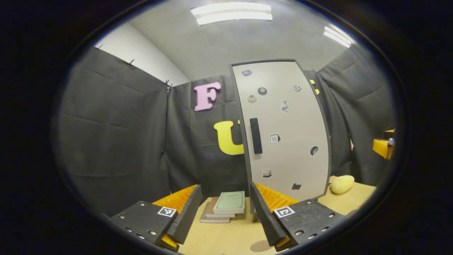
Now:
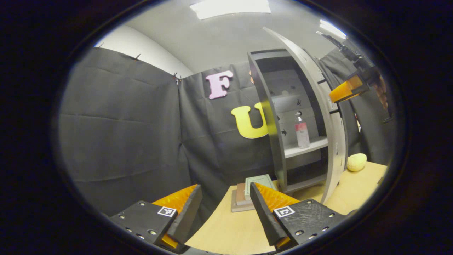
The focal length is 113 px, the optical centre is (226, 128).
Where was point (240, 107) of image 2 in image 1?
[223, 121]
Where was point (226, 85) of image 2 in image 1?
[213, 97]
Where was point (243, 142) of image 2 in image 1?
[223, 157]
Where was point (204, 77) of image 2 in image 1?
[193, 87]
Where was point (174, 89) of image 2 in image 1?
[163, 97]
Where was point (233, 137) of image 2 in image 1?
[214, 152]
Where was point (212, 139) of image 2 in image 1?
[192, 151]
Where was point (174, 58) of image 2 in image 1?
[172, 64]
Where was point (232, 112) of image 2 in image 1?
[215, 126]
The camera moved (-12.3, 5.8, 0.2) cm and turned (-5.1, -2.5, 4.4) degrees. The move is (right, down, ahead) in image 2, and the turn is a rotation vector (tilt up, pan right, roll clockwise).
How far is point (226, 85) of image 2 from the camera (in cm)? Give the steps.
Same point in image 1: (213, 97)
Lens distortion: too large to triangulate
Estimated depth: about 113.2 cm
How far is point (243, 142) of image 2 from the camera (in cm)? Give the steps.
Same point in image 1: (223, 157)
Lens distortion: too large to triangulate
Estimated depth: about 96.4 cm
